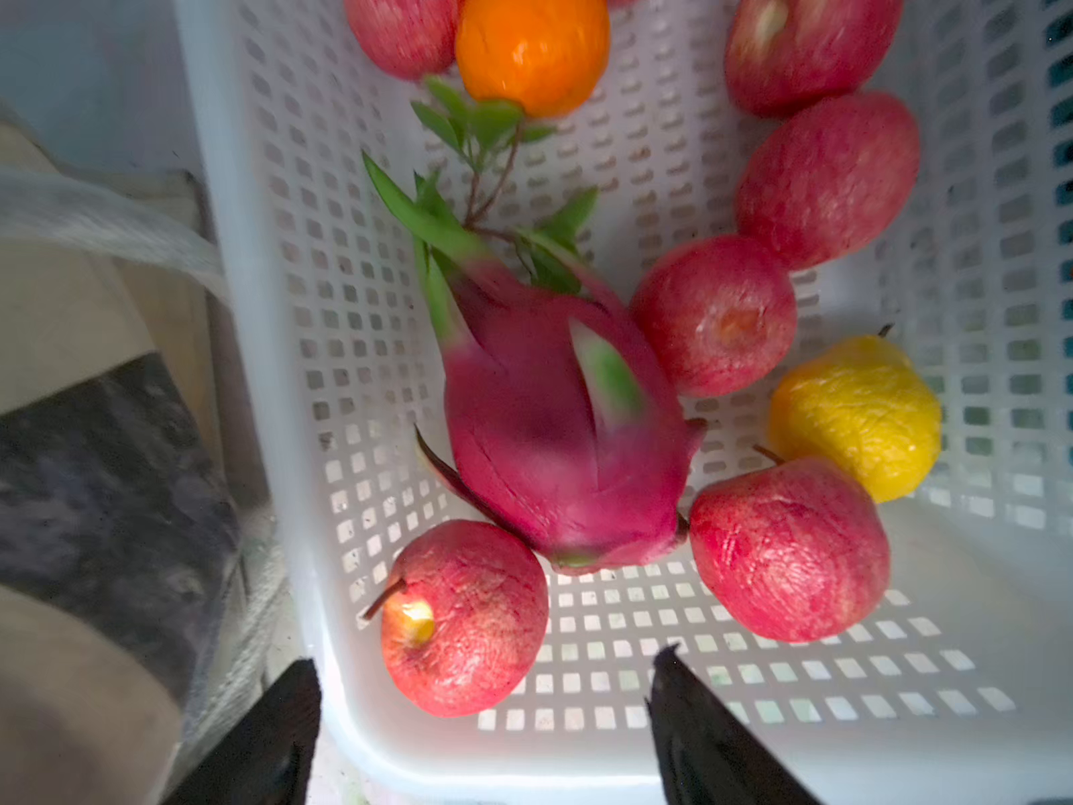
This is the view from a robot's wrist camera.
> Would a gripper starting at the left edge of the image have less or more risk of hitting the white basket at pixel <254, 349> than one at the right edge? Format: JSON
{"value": "more"}
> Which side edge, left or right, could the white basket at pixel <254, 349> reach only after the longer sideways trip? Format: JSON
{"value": "right"}
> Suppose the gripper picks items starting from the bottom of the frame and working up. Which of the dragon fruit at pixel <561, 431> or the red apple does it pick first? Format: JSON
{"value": "the red apple"}
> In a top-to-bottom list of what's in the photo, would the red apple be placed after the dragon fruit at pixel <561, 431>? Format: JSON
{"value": "yes"}
